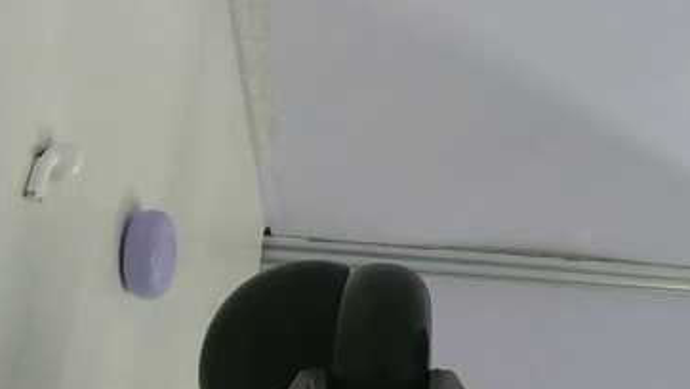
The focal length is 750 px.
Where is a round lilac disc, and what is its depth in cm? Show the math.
Position in the image: (151, 245)
Endpoints: (149, 210), (149, 298)
Apparent size = 298 - 210 = 88 px
Physical size: about 4.7 cm
Depth = focal length * physical size / apparent size = 750 * 4.7 / 88 = 40.1 cm
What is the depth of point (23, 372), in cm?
28.1
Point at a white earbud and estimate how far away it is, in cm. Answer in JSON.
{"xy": [58, 163], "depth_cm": 28.6}
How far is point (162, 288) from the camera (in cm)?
41.2
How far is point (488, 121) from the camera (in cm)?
78.3
